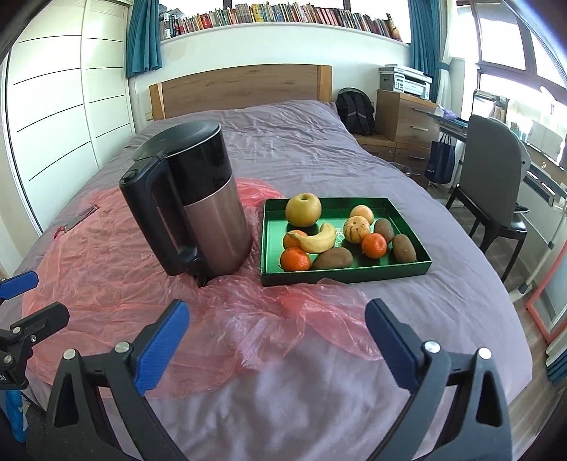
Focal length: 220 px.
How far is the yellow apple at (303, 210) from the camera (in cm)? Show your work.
Actual span ≈ 7.2 cm
Endpoints: (285, 210), (321, 210)
Span in the image = 321 - 285 = 36 px
Distance = focal length * actual span / span in the image = 220 * 7.2 / 36 = 44.0 cm
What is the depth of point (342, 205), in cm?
48.1
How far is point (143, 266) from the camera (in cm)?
36.7
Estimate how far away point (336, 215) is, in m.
0.465
